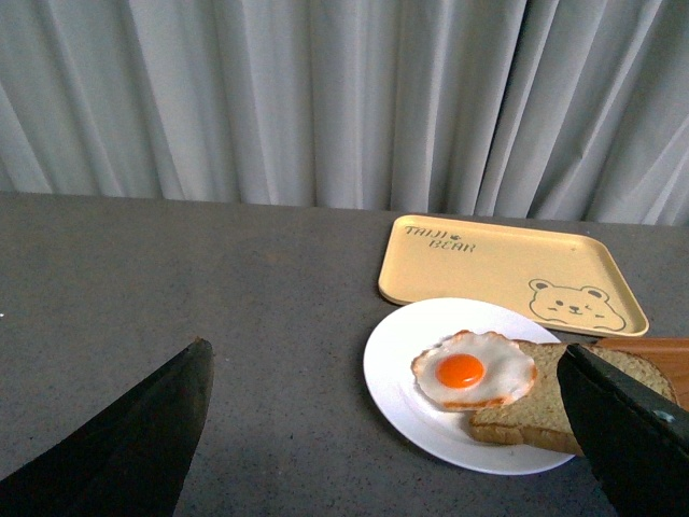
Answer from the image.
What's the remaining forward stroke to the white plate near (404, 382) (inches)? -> 8.4 in
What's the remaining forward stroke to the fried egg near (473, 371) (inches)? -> 8.3 in
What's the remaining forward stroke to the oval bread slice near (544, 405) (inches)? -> 6.3 in
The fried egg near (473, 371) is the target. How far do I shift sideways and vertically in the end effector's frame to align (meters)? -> Right 0.108 m and down 0.207 m
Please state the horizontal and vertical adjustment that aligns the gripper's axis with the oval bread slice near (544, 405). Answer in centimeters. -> Right 15.0 cm and down 19.7 cm
